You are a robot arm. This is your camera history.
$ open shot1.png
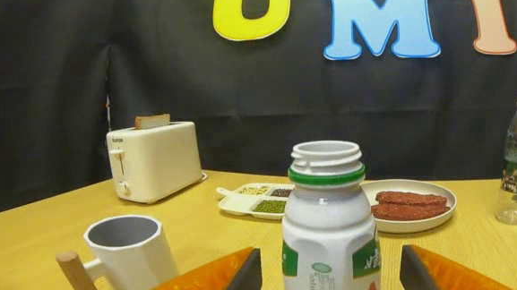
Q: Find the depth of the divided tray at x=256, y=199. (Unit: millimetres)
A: Roughly 575mm
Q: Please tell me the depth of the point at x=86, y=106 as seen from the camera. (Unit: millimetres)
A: Roughly 1154mm
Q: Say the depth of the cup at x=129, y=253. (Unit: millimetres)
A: Roughly 226mm
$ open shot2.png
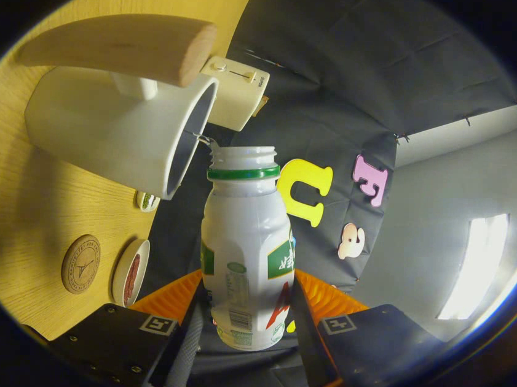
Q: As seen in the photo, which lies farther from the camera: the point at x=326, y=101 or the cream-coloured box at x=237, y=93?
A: The point at x=326, y=101
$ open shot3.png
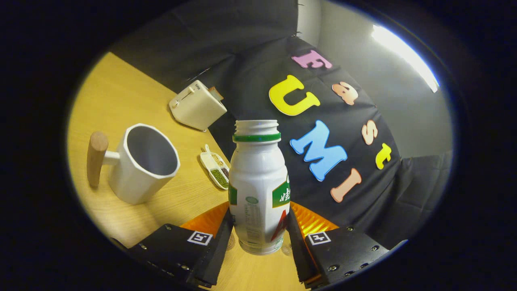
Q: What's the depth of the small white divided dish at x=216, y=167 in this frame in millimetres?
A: Roughly 443mm
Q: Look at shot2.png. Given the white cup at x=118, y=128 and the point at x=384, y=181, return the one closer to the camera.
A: The white cup at x=118, y=128
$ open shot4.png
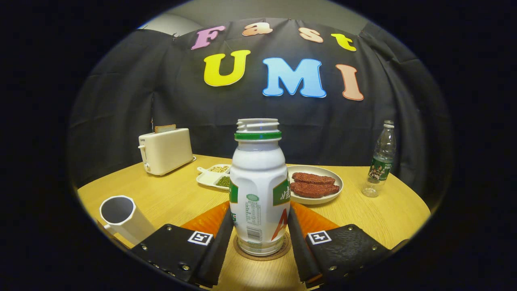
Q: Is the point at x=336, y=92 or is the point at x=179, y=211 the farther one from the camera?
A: The point at x=336, y=92
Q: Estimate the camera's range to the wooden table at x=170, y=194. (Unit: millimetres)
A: Roughly 303mm
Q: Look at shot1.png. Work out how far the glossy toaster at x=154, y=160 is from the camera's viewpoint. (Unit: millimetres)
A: Roughly 651mm
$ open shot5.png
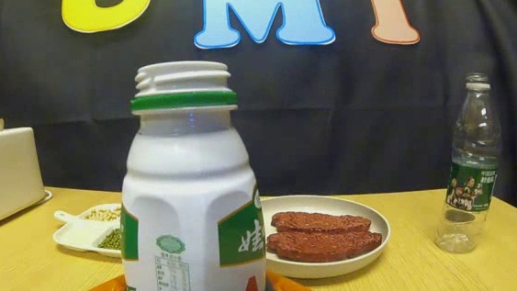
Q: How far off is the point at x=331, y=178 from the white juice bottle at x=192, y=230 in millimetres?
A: Roughly 707mm
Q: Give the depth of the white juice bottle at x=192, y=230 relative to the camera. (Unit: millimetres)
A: Roughly 90mm
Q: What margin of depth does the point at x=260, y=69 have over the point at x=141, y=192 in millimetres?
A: Roughly 638mm
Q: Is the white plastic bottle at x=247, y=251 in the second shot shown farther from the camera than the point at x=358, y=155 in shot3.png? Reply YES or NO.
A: NO
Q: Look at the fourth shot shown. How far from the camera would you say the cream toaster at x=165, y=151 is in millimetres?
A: Roughly 420mm
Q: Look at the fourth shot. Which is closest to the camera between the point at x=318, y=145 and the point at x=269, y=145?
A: The point at x=269, y=145
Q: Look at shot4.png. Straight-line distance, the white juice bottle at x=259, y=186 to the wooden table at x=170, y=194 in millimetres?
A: Roughly 361mm
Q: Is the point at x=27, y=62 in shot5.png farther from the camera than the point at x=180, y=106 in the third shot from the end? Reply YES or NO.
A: YES
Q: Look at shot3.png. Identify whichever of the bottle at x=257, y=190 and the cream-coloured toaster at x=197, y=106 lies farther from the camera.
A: The cream-coloured toaster
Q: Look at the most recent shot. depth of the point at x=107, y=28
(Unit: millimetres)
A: Roughly 707mm
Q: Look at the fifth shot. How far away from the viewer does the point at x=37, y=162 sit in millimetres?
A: Roughly 501mm
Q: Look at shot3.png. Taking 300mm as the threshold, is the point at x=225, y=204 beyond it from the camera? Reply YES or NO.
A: NO
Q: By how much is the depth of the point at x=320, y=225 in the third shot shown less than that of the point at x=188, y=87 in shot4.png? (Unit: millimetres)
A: 661mm
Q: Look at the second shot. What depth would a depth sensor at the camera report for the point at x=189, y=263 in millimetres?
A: Roughly 775mm
